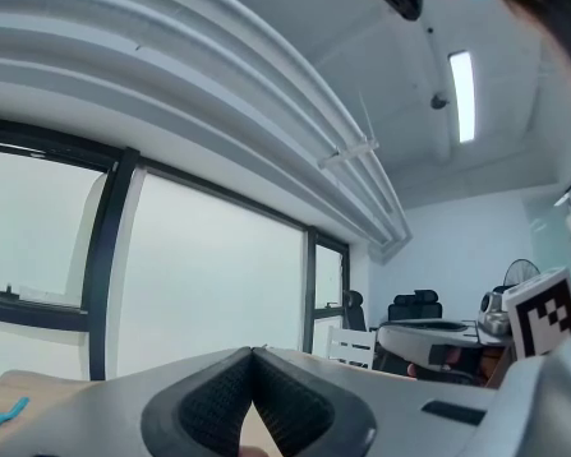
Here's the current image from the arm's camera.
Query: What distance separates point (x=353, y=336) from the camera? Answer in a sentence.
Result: The camera's distance to point (x=353, y=336) comes out to 1.263 m.
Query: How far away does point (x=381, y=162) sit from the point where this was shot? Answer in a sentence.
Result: Point (x=381, y=162) sits 3.322 m from the camera.
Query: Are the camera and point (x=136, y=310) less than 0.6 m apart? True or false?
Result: false
